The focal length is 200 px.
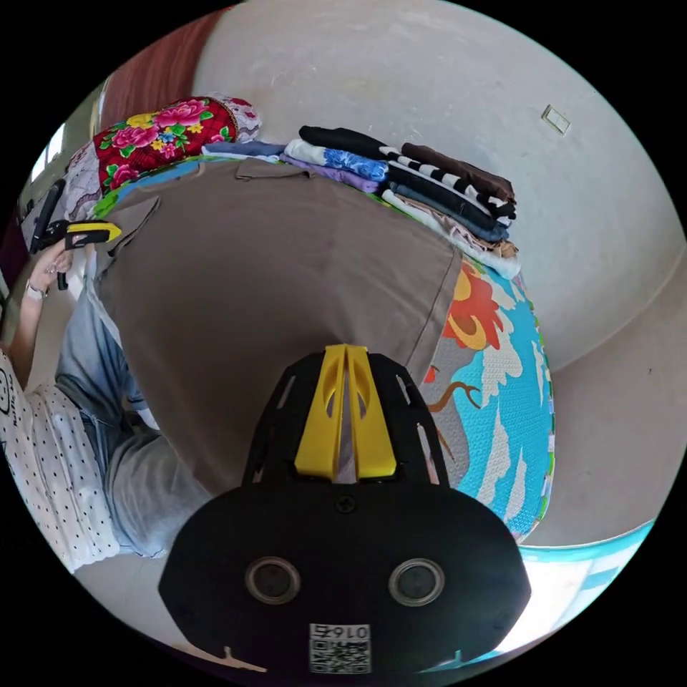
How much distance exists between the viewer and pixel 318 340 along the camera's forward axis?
0.236 metres

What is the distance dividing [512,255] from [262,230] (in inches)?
29.01

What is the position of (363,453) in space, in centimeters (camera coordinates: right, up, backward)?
(0.6, -3.6, -6.4)

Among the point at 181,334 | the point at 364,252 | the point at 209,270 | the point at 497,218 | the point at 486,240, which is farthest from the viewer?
the point at 486,240

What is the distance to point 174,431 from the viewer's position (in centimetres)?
14.6

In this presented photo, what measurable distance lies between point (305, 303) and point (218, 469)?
21.6 cm

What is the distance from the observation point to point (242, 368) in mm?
198

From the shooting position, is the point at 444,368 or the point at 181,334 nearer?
the point at 181,334

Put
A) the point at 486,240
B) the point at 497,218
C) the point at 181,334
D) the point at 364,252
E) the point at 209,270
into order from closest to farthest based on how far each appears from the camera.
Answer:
the point at 181,334, the point at 209,270, the point at 364,252, the point at 497,218, the point at 486,240

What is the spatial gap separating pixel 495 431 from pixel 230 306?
16.44 inches

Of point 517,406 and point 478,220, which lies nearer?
point 517,406

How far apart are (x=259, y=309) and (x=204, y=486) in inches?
8.18

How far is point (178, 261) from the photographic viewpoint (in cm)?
24.0

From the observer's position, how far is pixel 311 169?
1.767ft

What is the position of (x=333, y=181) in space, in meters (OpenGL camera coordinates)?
(-0.047, 0.594, -0.567)

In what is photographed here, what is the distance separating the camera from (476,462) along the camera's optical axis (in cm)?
21.2

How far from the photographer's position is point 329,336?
243mm

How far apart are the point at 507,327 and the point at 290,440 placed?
21.03 inches

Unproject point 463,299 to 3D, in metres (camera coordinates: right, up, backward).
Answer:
(0.252, 0.107, -0.385)

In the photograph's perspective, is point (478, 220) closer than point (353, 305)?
No

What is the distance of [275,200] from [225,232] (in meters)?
0.186

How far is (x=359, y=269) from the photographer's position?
12.71 inches

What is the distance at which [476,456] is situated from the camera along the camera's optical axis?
21.6 cm
